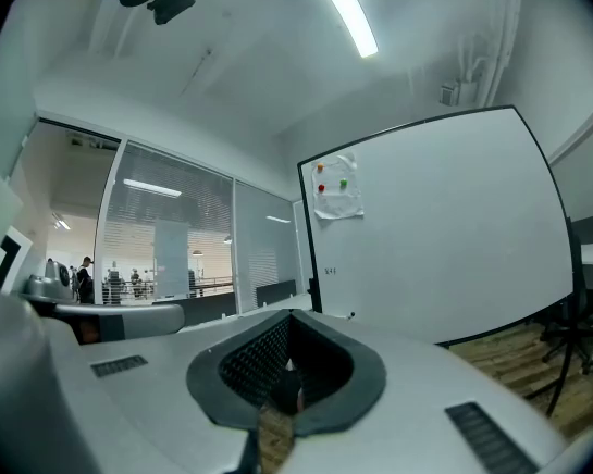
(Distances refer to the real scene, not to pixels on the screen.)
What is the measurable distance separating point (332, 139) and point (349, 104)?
66.6 centimetres

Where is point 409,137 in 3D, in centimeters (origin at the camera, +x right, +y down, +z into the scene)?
(47.5, -41.3, 54.4)

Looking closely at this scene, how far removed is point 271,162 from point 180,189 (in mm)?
1626

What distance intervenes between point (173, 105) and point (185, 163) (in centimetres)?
81.4

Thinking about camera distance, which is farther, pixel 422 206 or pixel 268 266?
pixel 268 266

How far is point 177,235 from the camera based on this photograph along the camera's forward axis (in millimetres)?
1328

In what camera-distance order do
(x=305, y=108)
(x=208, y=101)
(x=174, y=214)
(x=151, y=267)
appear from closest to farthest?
1. (x=151, y=267)
2. (x=174, y=214)
3. (x=208, y=101)
4. (x=305, y=108)

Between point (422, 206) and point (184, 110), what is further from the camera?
point (184, 110)

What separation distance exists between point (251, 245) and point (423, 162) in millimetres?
1882

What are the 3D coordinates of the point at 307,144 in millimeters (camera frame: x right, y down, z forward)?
(189, -1571, 2542)

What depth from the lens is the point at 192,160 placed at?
1.484 m

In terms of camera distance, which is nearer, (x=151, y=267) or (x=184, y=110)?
(x=151, y=267)

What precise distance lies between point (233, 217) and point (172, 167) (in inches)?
33.69

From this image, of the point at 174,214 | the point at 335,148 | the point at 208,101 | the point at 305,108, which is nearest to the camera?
the point at 335,148

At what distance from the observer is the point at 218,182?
1751mm

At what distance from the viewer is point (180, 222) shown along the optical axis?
1.360 m

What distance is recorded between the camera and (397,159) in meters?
0.567

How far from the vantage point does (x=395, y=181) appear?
0.568 m

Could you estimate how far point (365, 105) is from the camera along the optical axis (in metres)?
1.994

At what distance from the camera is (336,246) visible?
2.170ft

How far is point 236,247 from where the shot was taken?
182.9 cm

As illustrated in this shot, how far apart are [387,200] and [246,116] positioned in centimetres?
275.8

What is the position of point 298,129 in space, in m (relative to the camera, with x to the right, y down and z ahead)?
(0.046, -1.913, 2.613)
